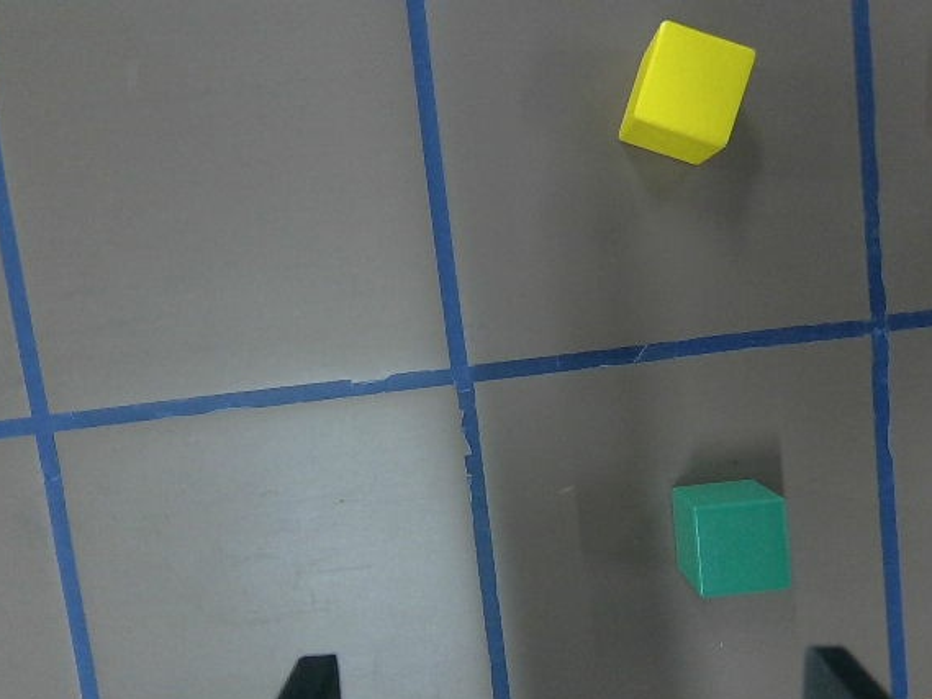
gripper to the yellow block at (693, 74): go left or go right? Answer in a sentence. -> In the photo, the yellow block at (693, 74) is found to the right of the gripper.
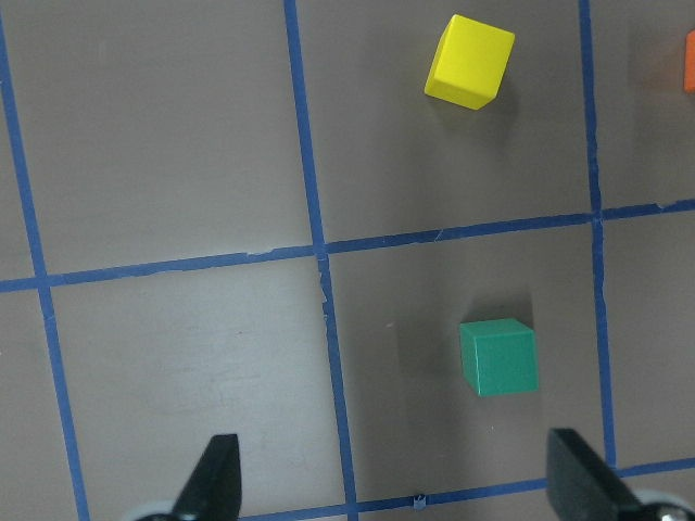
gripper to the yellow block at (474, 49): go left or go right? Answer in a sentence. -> In the photo, the yellow block at (474, 49) is found to the right of the gripper.
